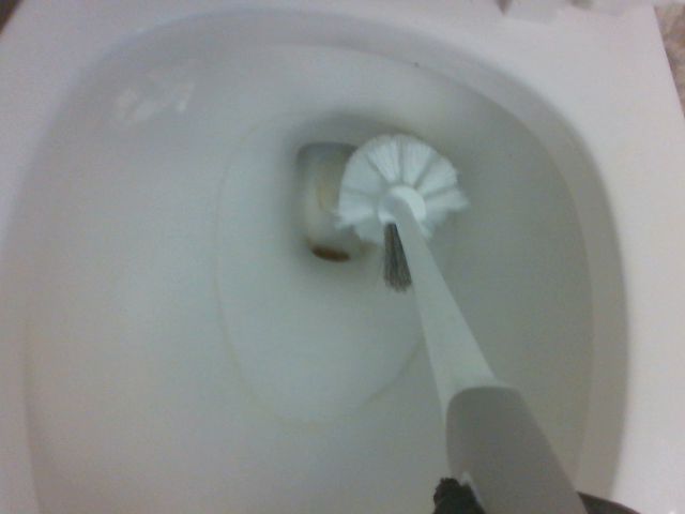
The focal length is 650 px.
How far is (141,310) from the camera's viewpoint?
40.6 centimetres

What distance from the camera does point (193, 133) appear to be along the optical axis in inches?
15.61

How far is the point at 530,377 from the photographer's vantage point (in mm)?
361

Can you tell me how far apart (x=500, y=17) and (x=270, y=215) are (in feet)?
0.83

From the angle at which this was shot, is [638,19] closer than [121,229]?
Yes

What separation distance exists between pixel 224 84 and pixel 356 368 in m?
0.22

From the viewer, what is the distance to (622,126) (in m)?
0.28

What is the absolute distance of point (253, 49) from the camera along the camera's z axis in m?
0.33

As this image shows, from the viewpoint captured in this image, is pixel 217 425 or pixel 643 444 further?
pixel 217 425

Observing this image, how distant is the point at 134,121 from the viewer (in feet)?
1.14

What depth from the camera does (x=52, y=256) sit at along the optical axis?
336 millimetres

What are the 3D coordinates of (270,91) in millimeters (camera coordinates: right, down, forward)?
(-44, -93, 384)

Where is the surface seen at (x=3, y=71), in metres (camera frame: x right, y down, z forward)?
(-0.147, -0.077, 0.283)

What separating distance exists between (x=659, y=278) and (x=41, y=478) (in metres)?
0.30

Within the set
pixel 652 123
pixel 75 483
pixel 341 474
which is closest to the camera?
pixel 652 123

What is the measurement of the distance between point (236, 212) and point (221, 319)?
0.252ft

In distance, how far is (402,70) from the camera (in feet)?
1.08

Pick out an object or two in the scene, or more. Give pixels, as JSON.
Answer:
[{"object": "white toilet brush", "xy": [400, 193]}]
